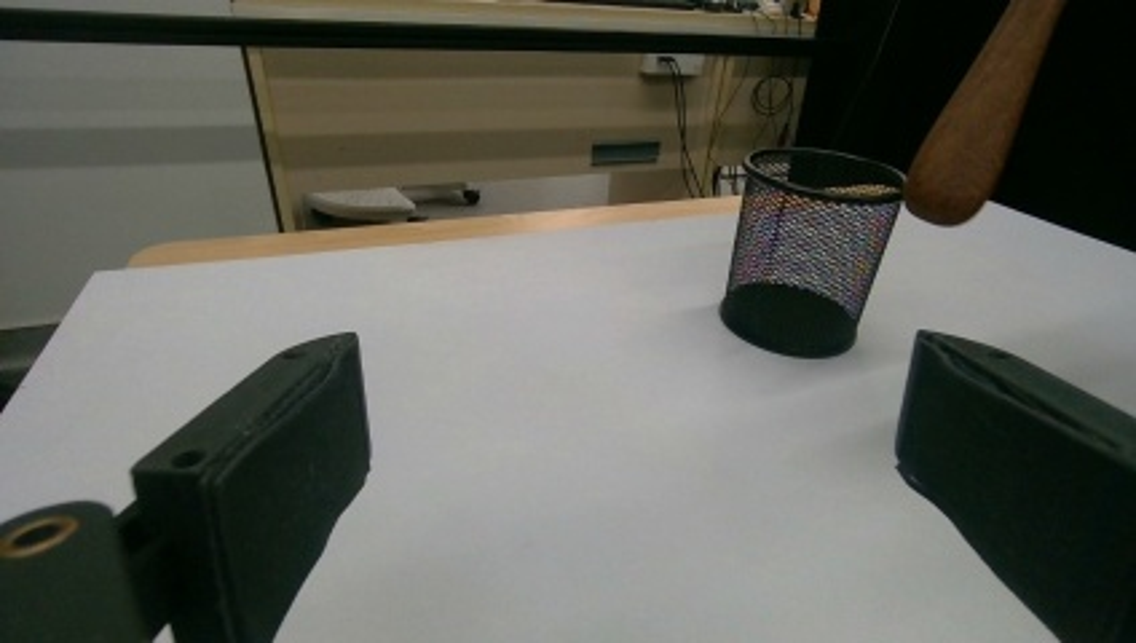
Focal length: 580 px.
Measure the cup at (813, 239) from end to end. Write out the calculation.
Physical size ≈ 12.4 cm
Opposite edges: (794, 355), (828, 152)
Apparent size = √((828 - 794)² + (355 - 152)²) = 206 px
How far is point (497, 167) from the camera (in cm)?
152.1
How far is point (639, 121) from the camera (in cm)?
158.5
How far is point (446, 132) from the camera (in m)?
1.420
